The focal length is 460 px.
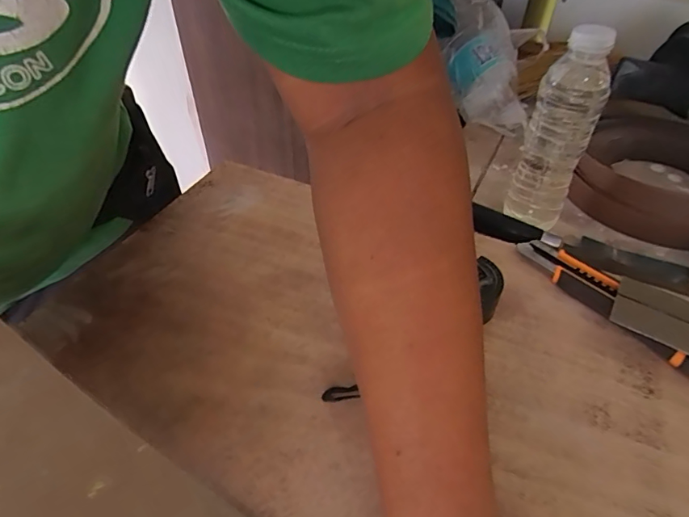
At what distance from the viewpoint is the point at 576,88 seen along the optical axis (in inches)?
14.53

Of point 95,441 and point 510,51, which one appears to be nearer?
point 95,441

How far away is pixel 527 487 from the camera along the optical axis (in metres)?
0.274

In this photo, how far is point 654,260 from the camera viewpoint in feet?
1.396

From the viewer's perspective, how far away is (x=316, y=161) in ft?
0.828

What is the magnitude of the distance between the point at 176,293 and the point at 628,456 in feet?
1.167

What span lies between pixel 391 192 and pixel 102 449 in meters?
0.197

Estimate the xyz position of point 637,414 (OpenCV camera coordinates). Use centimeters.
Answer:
(20.4, 10.9, 30.5)

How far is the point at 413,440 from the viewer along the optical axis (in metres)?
0.214

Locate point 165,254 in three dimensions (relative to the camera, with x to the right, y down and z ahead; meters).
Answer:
(-0.162, -0.004, 0.426)

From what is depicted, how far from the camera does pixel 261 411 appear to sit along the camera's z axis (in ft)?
1.032

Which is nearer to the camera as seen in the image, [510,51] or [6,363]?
[6,363]

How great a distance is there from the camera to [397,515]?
0.211 m

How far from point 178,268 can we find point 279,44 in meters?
0.254

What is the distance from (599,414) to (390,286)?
199mm

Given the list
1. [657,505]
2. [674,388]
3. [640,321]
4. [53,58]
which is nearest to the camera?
[53,58]

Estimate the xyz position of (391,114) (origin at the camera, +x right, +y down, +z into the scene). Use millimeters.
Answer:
(23, -70, 223)

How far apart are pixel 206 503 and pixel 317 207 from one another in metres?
0.174

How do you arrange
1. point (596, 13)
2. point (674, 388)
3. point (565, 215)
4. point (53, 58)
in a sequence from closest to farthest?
point (53, 58) → point (674, 388) → point (565, 215) → point (596, 13)

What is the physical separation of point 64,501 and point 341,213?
193 millimetres

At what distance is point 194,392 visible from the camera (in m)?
0.325

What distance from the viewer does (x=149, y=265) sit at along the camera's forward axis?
41.4 centimetres
